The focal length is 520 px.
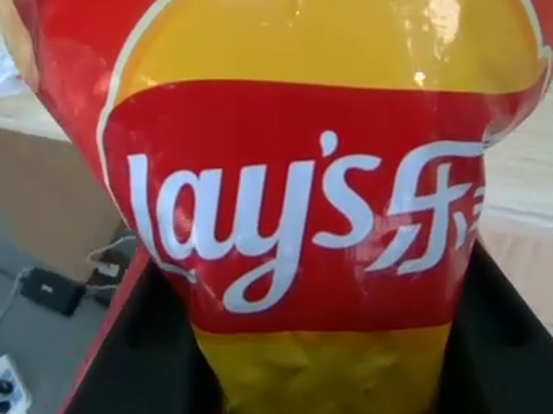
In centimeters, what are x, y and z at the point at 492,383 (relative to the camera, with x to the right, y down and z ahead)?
(3.1, 2.5, 7.4)

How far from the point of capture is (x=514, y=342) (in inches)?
3.23

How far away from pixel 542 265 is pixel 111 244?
1.43m

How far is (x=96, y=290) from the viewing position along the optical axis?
1.53 m

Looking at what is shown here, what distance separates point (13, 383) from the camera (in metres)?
1.52

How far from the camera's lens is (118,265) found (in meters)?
1.51

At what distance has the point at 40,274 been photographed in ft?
5.37

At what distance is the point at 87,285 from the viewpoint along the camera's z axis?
5.092 ft

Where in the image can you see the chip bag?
(306,166)

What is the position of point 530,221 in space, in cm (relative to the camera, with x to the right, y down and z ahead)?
(12.8, 0.7, 26.3)

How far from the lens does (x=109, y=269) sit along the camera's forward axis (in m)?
1.54

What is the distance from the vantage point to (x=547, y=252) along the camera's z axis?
0.28 metres
